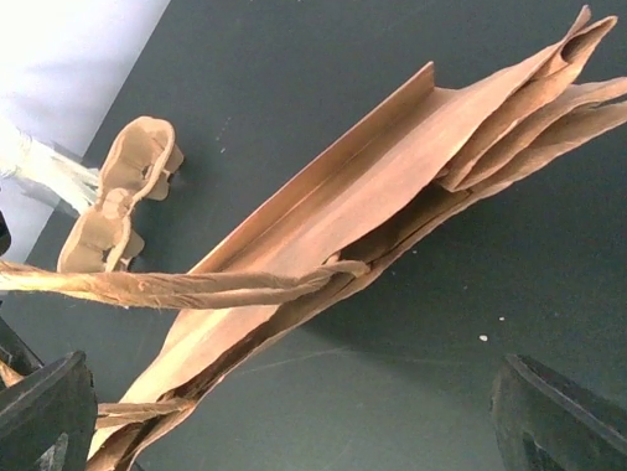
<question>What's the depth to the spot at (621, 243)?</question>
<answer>around 0.314 m</answer>
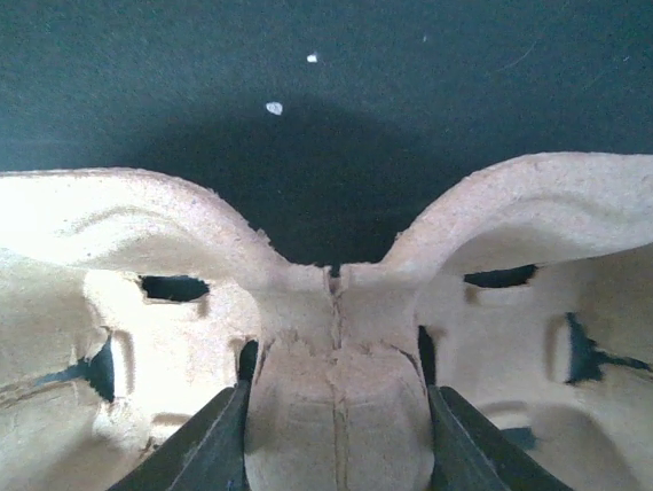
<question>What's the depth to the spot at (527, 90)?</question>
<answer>around 0.127 m</answer>
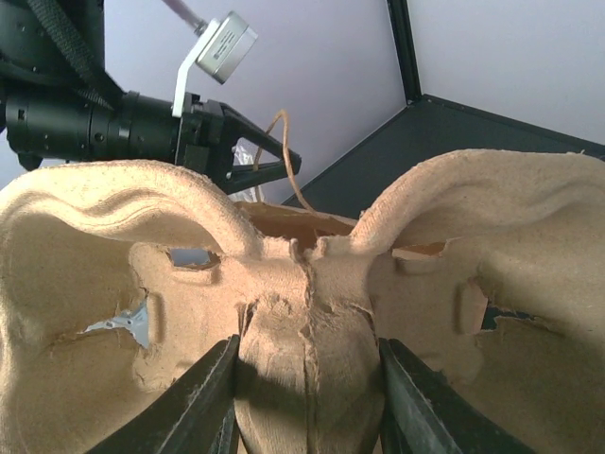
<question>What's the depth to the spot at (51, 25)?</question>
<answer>around 0.204 m</answer>
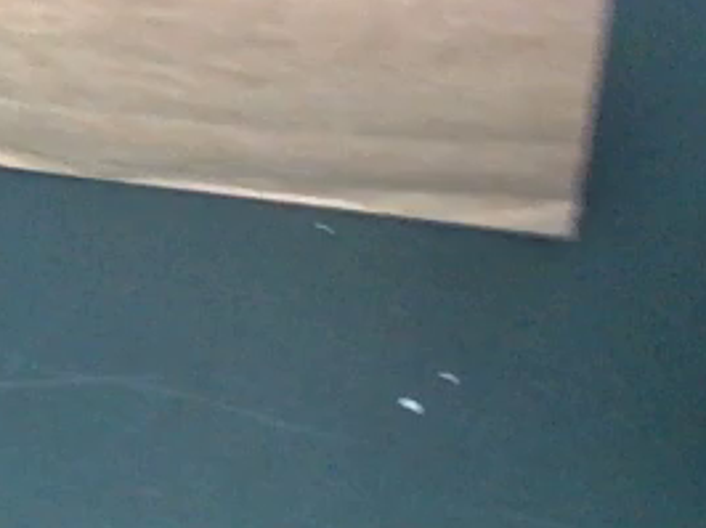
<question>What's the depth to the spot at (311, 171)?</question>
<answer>around 0.399 m</answer>
